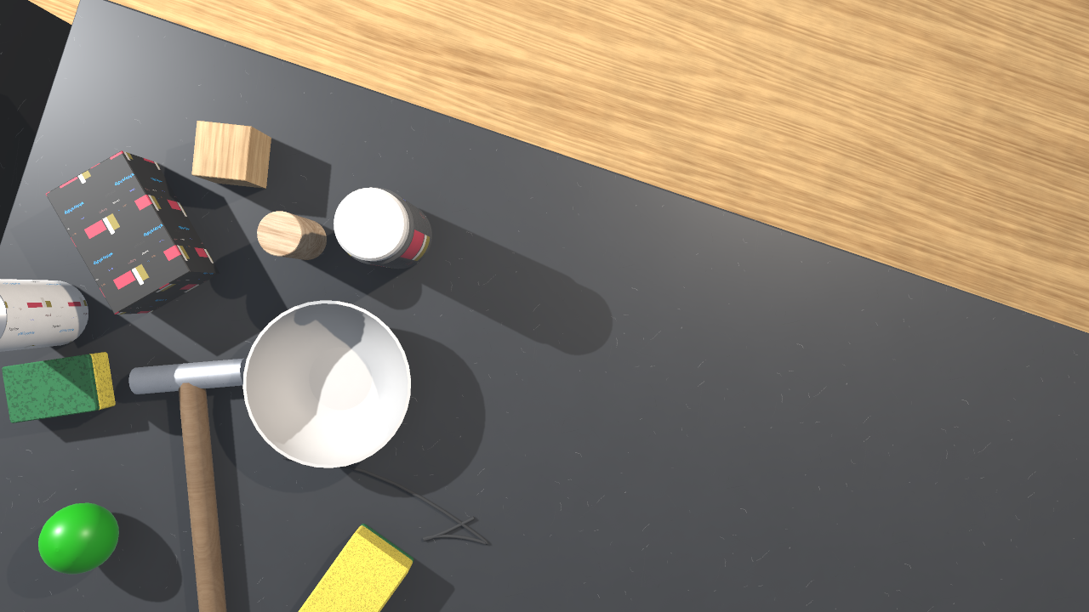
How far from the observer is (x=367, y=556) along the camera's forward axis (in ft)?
2.369

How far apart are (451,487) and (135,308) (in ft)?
1.154

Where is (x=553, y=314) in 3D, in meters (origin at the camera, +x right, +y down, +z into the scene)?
(0.009, 0.008, 0.751)

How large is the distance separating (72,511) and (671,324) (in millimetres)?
610

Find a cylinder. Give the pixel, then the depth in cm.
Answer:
[291,236], 67.4 cm

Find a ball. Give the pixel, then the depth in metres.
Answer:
[78,538], 0.695 metres

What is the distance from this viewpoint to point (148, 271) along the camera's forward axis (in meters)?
0.688

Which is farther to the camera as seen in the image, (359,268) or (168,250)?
(359,268)

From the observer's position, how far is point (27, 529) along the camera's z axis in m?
0.756

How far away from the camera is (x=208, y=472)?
0.736 m

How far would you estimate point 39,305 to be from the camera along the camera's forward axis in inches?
26.68

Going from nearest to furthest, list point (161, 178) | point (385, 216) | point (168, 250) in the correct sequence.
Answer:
point (385, 216)
point (168, 250)
point (161, 178)

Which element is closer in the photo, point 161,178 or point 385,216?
point 385,216

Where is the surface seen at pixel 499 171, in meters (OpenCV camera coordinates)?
(-0.045, -0.137, 0.749)

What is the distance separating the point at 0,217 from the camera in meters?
1.066

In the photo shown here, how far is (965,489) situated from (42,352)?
0.952 meters

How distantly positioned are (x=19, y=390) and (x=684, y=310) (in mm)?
659

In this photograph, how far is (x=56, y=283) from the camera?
72.8 centimetres

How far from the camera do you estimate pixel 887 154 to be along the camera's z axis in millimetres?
1463
